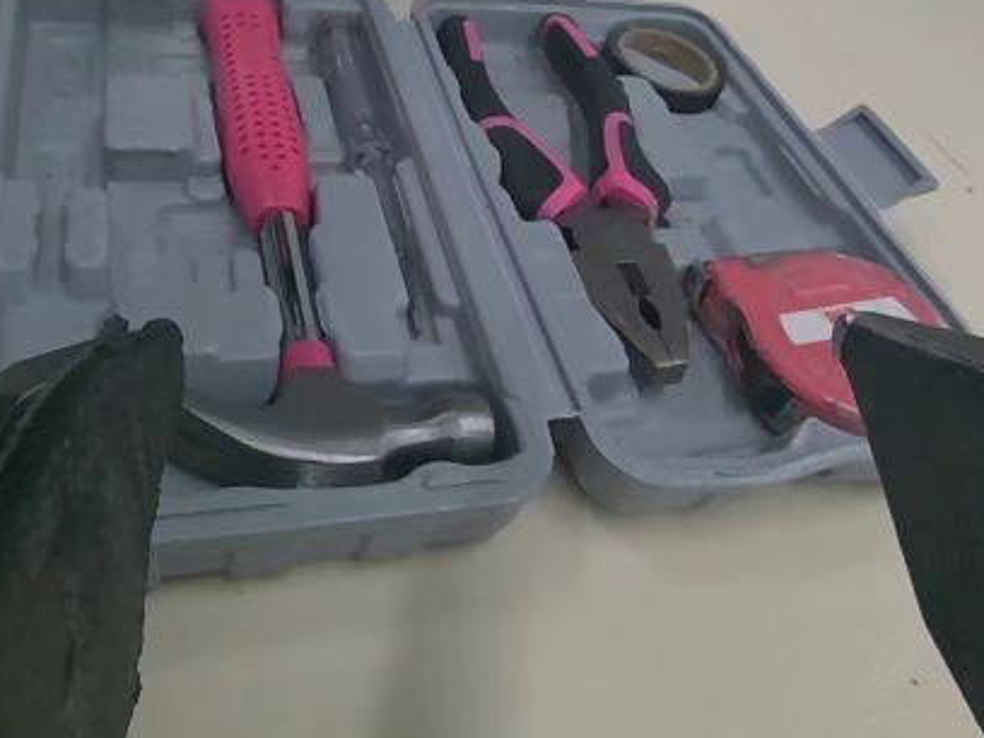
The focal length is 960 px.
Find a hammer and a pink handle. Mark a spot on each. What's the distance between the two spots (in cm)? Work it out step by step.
Hammer: pixel (324, 430), depth ≈ 18.9 cm
Pink handle: pixel (266, 160), depth ≈ 24.2 cm
Difference in the image plane ≈ 6.2 cm
Depth difference = 24.2 - 18.9 = 5.3 cm
Straight-line distance = √(difference in the image plane² + depth difference²) = √(6.2² + 5.3²) = 8.2 cm
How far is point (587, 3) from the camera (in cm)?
33.9
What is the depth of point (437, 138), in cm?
26.5
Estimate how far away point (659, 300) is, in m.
0.239
